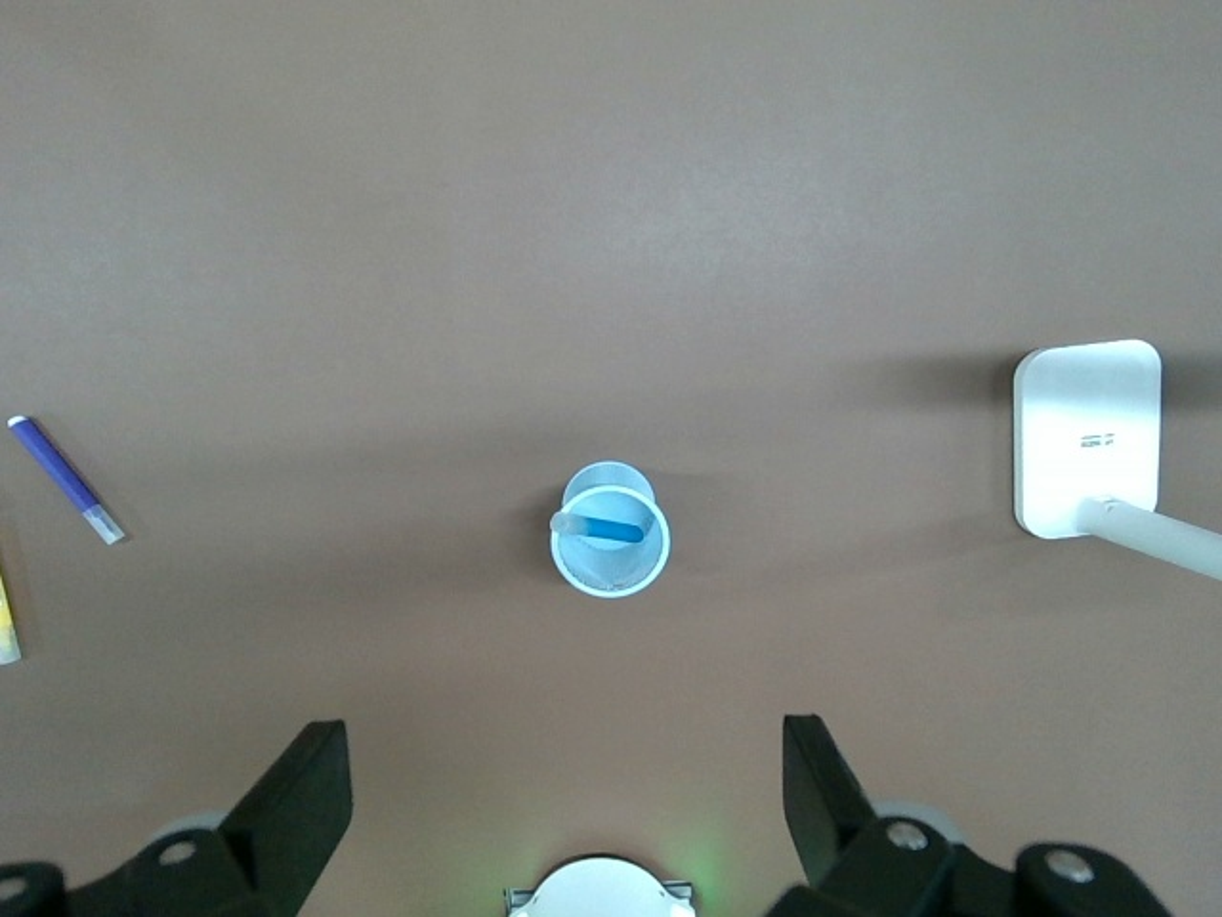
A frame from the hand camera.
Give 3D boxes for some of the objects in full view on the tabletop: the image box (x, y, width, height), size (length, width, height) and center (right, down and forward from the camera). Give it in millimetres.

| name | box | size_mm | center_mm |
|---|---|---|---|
| light blue plastic cup | [550, 460, 120, 138] | [94, 87, 95] | [1, 55, 614] |

